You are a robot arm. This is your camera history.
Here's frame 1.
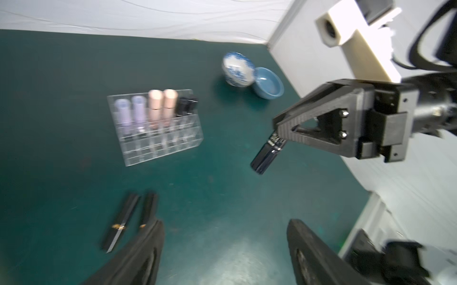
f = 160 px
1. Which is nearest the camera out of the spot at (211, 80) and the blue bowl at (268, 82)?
The spot at (211, 80).
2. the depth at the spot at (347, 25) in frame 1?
Roughly 133 millimeters.
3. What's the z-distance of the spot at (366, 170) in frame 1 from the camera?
Roughly 586 millimeters.
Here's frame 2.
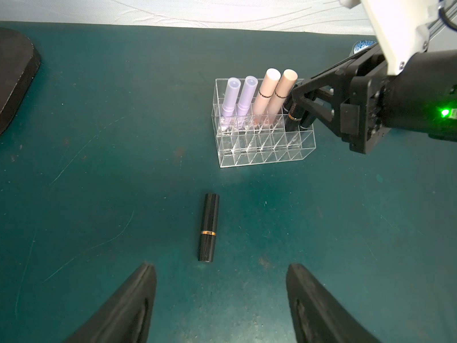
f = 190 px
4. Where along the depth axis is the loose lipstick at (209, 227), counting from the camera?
Roughly 240 millimeters.
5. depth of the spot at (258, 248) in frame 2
Roughly 258 millimeters.
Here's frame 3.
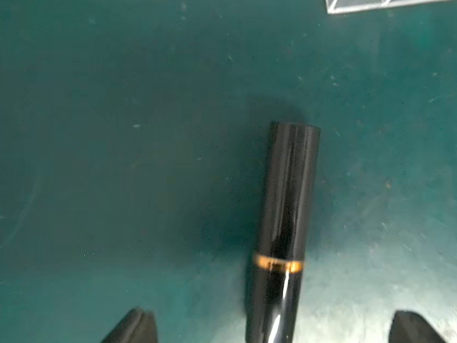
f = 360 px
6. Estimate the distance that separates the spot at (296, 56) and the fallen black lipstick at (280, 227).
Roughly 63 millimeters.
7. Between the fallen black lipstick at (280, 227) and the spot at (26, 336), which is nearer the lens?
The fallen black lipstick at (280, 227).
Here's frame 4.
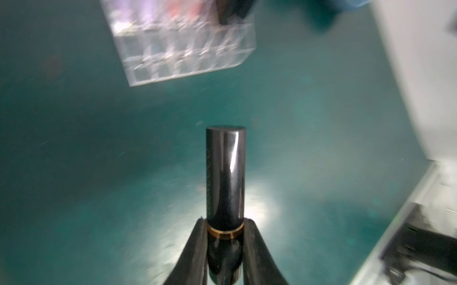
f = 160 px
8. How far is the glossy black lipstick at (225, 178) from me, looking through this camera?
Roughly 74 millimeters.
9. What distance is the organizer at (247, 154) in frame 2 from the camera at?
Roughly 299 millimeters.
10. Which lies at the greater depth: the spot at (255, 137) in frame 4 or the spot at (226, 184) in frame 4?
The spot at (255, 137) in frame 4.
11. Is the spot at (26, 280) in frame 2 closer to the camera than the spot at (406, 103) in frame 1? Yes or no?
No.
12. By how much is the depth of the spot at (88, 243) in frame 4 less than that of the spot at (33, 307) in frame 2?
47 millimeters.
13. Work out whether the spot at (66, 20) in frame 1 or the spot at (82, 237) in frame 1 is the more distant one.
The spot at (66, 20) in frame 1.
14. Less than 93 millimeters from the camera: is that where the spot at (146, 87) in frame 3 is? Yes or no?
No.
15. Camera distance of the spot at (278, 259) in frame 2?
Roughly 257 millimeters.
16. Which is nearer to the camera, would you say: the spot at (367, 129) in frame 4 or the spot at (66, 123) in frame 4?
The spot at (66, 123) in frame 4.
